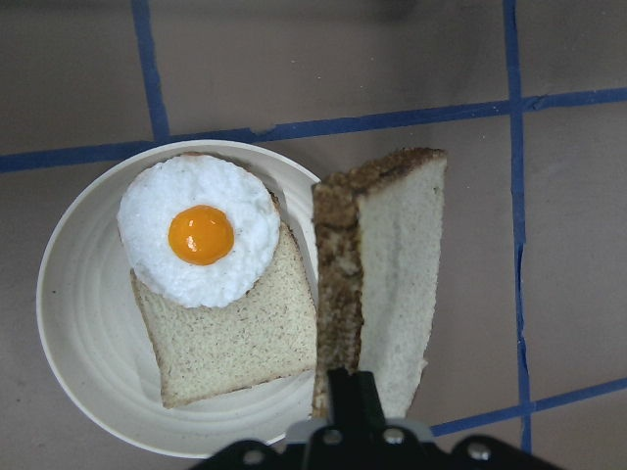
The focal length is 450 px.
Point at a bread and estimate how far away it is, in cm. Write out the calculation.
Position in the image: (212, 352)
Edges: (149, 336), (309, 292)
Size in the image = sqrt((309 - 149)**2 + (336 - 292)**2) = 166 px
Actual size ~ 10.2 cm
Depth = focal length * actual size / size in the image = 450 * 10.2 / 166 = 27.7 cm
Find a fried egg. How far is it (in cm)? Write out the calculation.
Position in the image: (199, 220)
Edges: (124, 193), (268, 265)
Size in the image = sqrt((268 - 124)**2 + (265 - 193)**2) = 161 px
Actual size ~ 9.3 cm
Depth = focal length * actual size / size in the image = 450 * 9.3 / 161 = 26.0 cm
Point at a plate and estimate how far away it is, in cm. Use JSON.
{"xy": [92, 330], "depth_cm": 28.0}
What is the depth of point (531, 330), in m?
0.36
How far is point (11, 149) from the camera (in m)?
0.26
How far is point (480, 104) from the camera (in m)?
0.32
